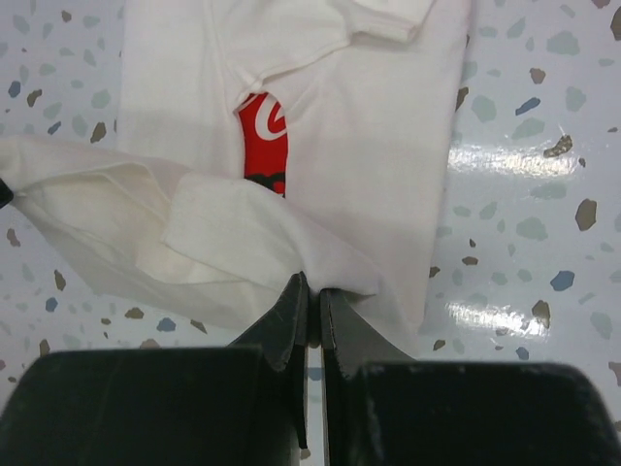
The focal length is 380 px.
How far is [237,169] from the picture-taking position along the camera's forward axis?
0.969ft

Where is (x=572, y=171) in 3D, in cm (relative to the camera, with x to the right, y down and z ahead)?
(16.5, -4.4, 24.5)

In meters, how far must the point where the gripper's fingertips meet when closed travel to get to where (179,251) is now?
0.068

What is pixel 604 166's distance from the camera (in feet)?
0.791

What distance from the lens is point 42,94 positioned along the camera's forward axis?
33.0cm

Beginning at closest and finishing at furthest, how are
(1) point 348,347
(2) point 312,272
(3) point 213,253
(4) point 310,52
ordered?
(1) point 348,347
(2) point 312,272
(3) point 213,253
(4) point 310,52

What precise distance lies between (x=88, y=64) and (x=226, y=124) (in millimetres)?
137

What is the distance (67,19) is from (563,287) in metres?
0.438

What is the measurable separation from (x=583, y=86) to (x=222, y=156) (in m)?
0.252

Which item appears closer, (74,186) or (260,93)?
(74,186)

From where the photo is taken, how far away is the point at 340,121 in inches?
10.83

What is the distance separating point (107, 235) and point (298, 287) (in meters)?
0.115

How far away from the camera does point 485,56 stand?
250 mm

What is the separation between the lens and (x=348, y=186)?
27.8 centimetres

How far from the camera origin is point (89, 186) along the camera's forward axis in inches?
7.27

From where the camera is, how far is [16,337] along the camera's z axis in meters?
0.361

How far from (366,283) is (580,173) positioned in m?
0.192

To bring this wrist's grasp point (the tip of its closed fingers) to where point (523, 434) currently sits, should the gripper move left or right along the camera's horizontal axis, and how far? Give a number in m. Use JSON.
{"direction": "right", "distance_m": 0.017}

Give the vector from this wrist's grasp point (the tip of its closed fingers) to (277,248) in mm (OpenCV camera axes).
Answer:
(-15, -14, 6)

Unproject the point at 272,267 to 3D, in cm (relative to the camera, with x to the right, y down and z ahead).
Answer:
(-1.9, 1.2, 15.8)

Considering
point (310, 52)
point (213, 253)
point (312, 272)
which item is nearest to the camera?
point (312, 272)

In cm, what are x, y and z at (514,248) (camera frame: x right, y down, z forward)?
(13.3, 0.6, 25.7)

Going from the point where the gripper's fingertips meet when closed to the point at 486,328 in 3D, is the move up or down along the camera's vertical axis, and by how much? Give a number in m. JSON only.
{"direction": "down", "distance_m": 0.045}

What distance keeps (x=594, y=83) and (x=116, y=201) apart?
11.37 inches

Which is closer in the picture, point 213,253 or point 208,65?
point 213,253

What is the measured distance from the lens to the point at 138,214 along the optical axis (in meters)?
0.185

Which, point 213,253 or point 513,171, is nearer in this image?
point 213,253
